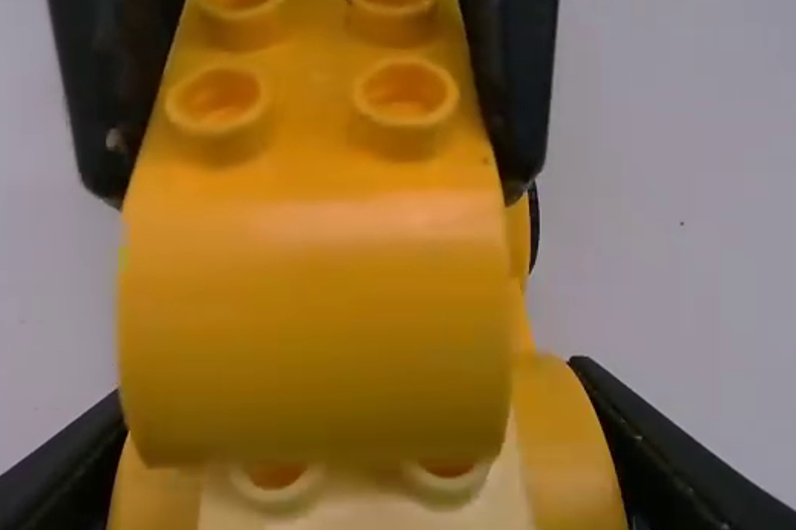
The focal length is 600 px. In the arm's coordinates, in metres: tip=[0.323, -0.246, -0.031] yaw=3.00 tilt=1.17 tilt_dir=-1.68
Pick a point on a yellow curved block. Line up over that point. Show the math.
Yellow curved block: pixel (313, 313)
Going straight down, the gripper lands at: (367, 395)
Error right in the image: about -0.001 m
Error up in the image: about -0.012 m, after correcting for the viewing angle (in raw pixels, the point is above the landing spot)
Image right, in the arm's axes = (cos(yaw), sin(yaw)) = (cos(3.00), sin(3.00)) = (-0.990, 0.141)
Image up, in the arm's axes = (-sin(yaw), cos(yaw)) = (-0.141, -0.990)
Move = error right * image right + error up * image up = -0.001 * (-0.990, 0.141) + (-0.012) * (-0.141, -0.990) = (0.003, 0.012) m
New position = tip + move = (0.323, -0.246) + (0.003, 0.012) = (0.326, -0.234) m
Length of the move = sqrt(0.003^2 + 0.012^2) = 0.012 m
Lined up already (within 0.02 m)? 0.012 < 0.02, so yes
